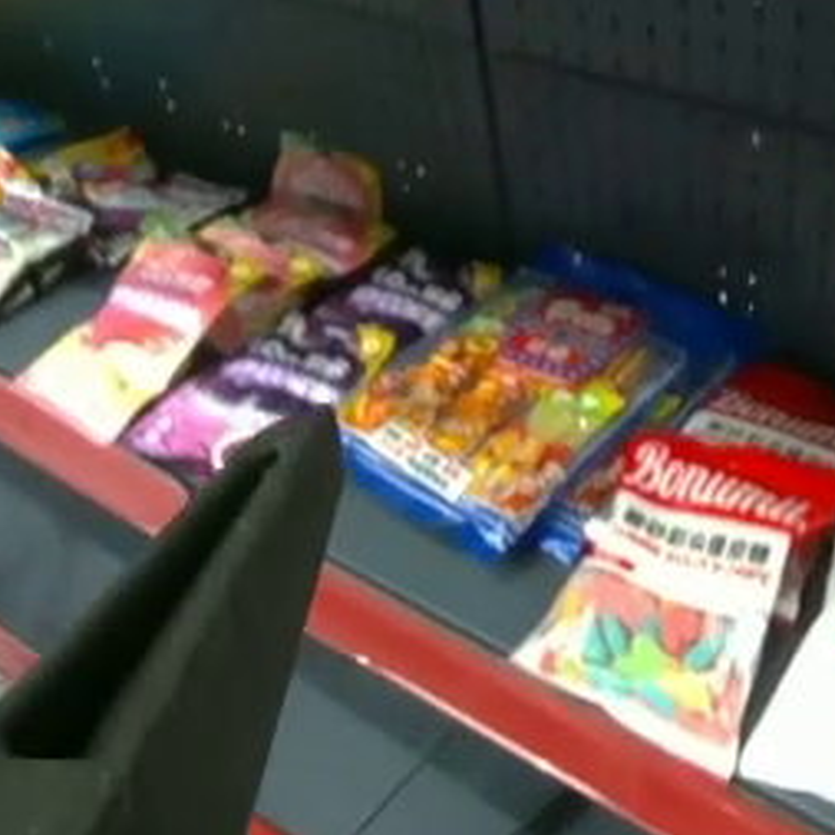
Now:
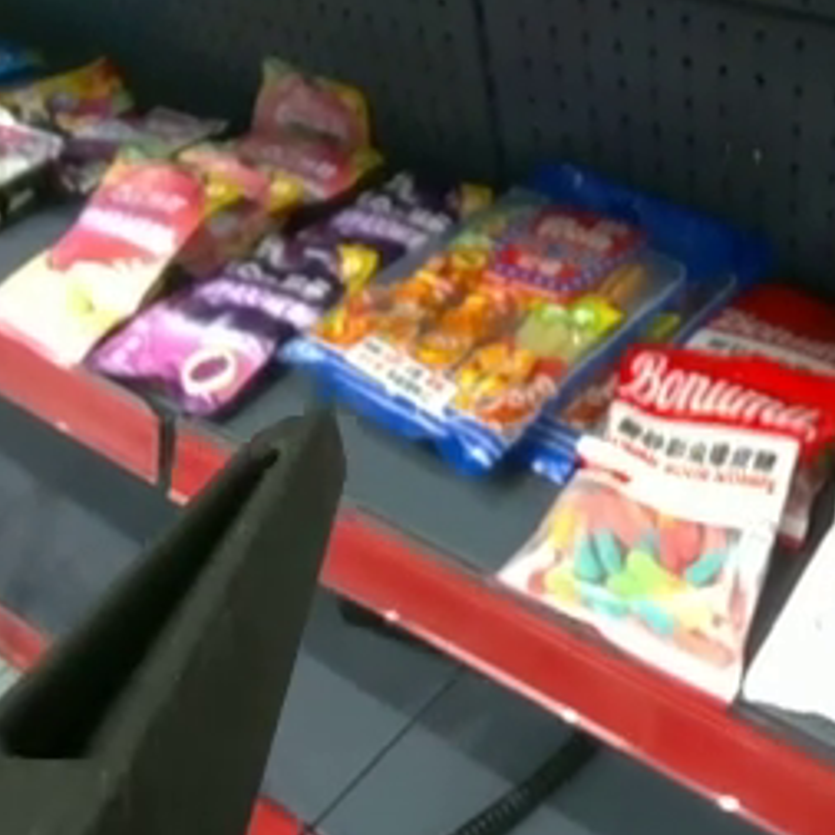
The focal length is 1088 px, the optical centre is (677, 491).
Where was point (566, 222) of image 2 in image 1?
[571, 306]
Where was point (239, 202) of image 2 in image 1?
[262, 282]
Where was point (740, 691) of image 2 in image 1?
[737, 769]
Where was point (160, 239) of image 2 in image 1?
[187, 319]
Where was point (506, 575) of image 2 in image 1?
[520, 656]
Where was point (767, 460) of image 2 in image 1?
[761, 552]
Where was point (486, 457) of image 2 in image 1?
[501, 542]
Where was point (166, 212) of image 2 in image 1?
[194, 293]
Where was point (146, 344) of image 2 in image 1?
[178, 424]
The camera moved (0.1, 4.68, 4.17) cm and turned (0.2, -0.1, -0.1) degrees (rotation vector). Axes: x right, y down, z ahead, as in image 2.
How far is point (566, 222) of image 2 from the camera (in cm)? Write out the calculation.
Same point in image 1: (571, 306)
Lens distortion: small
With the camera's turn undone = (571, 306) rotated by (-0.2, 0.1, 0.1) degrees = (573, 310)
Parallax in y = 310 - 222 = 88 px
Pixels from centre = 310 - 491 = -181 px
Depth = (focal length * move down - pixels from centre * move ahead) / parallax = (1088 * 4.68 - (-181) * 4.17) / 88 = (5091.84 - (-754.77)) / 88 = 5846.61 / 88 = 66.4 cm
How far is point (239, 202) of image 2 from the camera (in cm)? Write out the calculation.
Same point in image 1: (262, 282)
Lens distortion: small
With the camera's turn undone = (262, 282) rotated by (-0.2, 0.1, 0.1) degrees = (265, 285)
Parallax in y = 285 - 202 = 83 px
Pixels from centre = 285 - 491 = -206 px
Depth = (focal length * move down - pixels from centre * move ahead) / parallax = (1088 * 4.68 - (-206) * 4.17) / 83 = (5091.84 - (-859.02)) / 83 = 5950.86 / 83 = 71.7 cm
